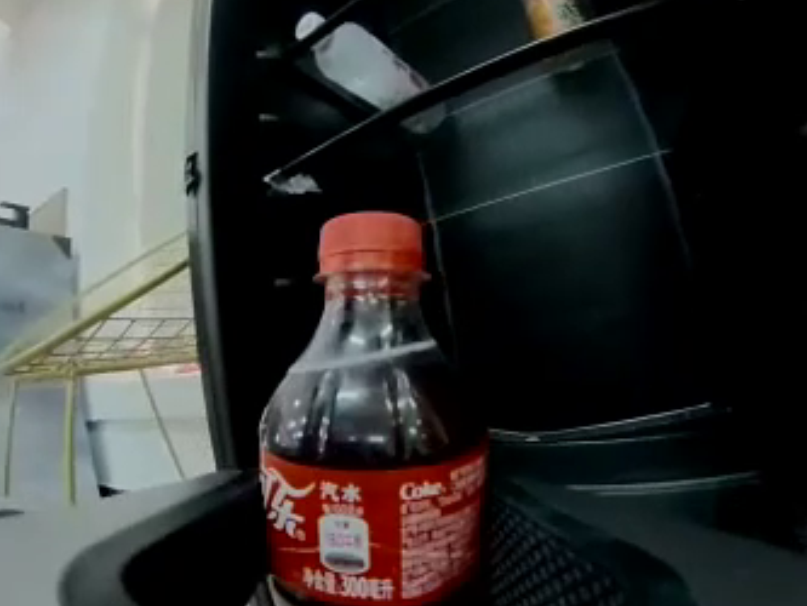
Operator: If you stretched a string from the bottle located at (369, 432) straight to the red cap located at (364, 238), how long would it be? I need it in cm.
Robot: Around 4.7 cm, point to point.
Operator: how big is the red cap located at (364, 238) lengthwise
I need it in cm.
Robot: That's around 2.6 cm.
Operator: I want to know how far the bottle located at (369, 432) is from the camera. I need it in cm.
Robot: Its depth is about 7.3 cm.
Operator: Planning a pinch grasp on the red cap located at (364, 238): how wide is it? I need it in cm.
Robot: Just about 1.5 cm.
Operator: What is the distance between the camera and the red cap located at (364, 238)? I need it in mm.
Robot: The red cap located at (364, 238) sits about 91 mm away.
